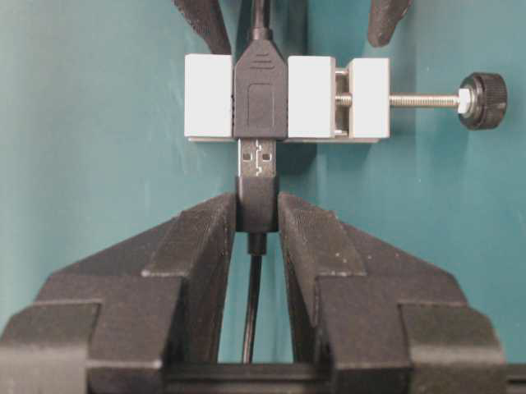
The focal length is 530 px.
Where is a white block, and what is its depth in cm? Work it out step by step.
Position in the image: (207, 71)
Edge pixels: (208, 54), (208, 137)
Apparent size = 137 - 54 = 83 px
Real size ≈ 2.4 cm
Depth = focal length × real size / apparent size = 530 × 2.4 / 83 = 15.3 cm
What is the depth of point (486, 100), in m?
0.165
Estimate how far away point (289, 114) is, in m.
0.157
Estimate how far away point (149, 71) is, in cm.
18.1
